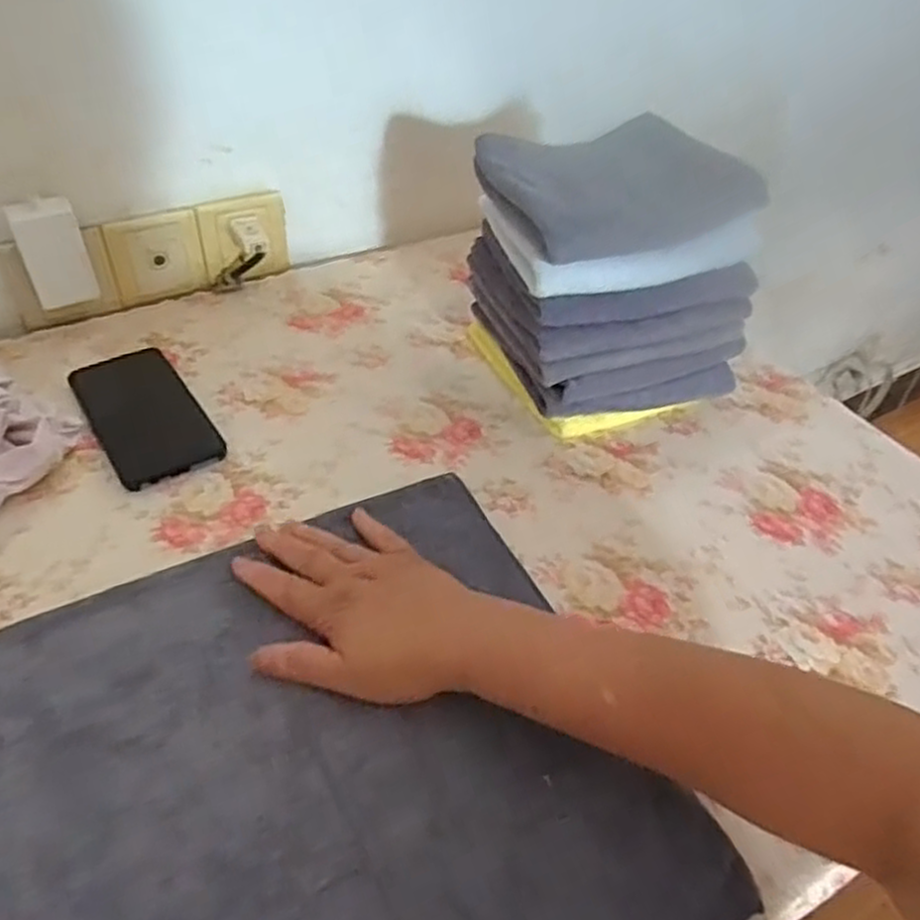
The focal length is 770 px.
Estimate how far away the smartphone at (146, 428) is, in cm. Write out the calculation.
Edge pixels: (119, 356), (177, 475)
Actual size across the view ~ 10.7 cm
Size in pixels = sqrt((177 - 119)**2 + (475 - 356)**2) = 132 px
Depth = focal length * actual size / size in pixels = 770 * 10.7 / 132 = 62.4 cm
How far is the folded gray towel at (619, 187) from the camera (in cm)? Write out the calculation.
Edge pixels: (498, 201), (754, 168)
Actual size across the view ~ 20.0 cm
Size in pixels = sqrt((754 - 498)**2 + (201 - 168)**2) = 258 px
Depth = focal length * actual size / size in pixels = 770 * 20.0 / 258 = 59.7 cm
